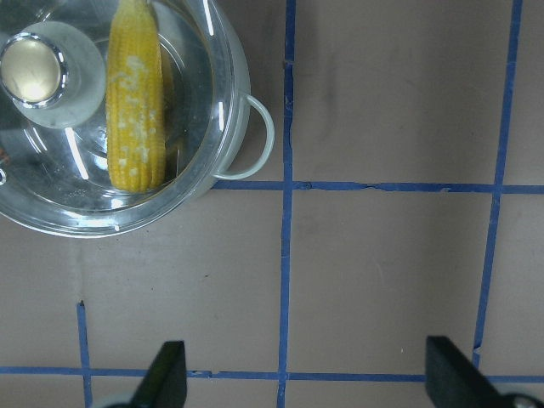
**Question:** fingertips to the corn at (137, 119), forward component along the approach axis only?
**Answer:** roughly 19.7 cm

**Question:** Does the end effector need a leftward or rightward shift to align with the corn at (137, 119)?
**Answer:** left

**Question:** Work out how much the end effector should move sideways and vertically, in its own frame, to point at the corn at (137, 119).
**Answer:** 13.1 cm left / 11.0 cm up

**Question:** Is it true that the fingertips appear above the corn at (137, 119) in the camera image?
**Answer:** no

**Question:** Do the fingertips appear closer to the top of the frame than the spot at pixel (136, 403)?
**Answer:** yes

